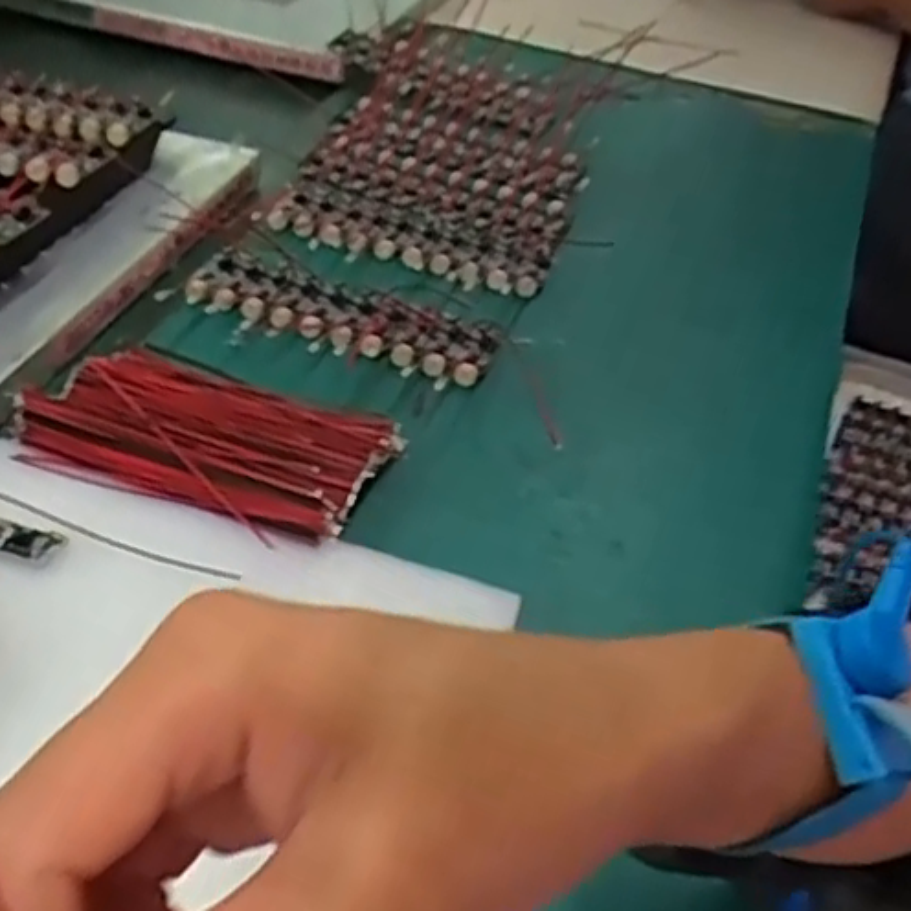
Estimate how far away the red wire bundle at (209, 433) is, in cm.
44.1
